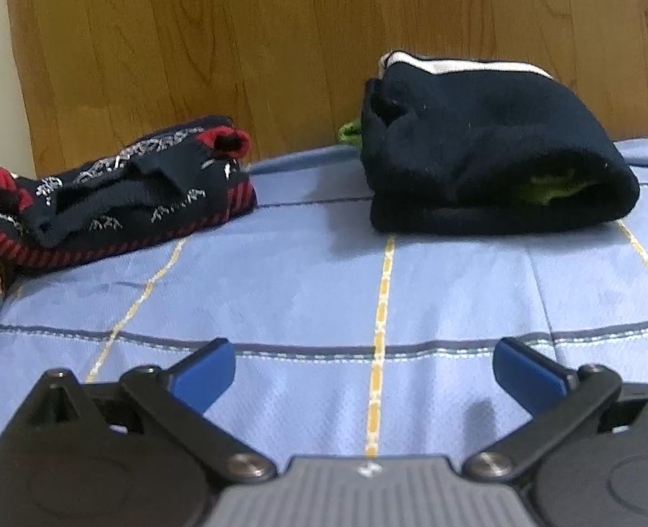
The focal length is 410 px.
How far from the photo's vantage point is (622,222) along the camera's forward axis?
0.213 metres

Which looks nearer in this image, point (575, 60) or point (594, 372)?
point (594, 372)

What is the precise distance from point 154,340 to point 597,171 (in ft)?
0.884

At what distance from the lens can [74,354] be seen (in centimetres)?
20.9

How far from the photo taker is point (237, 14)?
35.4cm

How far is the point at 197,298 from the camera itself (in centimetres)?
23.5

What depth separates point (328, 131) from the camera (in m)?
0.415

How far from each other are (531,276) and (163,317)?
20.5 centimetres

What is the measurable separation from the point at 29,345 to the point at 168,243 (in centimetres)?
13.3

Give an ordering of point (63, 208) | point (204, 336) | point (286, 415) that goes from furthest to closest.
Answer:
1. point (63, 208)
2. point (204, 336)
3. point (286, 415)

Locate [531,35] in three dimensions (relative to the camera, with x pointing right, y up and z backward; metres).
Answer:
(0.203, 0.227, -0.325)

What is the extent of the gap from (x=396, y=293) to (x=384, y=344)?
0.036 metres

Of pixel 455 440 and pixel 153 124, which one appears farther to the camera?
pixel 153 124

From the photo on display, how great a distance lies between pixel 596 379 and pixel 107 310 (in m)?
0.260

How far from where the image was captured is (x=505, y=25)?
0.325m

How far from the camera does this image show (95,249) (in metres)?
0.284

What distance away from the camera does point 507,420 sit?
5.21 inches

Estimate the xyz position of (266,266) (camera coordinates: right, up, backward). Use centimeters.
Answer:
(-3.6, -0.2, -25.1)

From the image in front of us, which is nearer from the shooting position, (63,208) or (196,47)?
(63,208)

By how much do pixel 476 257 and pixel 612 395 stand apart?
0.493 ft

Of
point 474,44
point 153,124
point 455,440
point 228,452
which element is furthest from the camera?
point 153,124

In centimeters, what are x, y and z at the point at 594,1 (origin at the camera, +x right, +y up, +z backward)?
(26.8, 26.6, -28.6)

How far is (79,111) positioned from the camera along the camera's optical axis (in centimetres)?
41.5
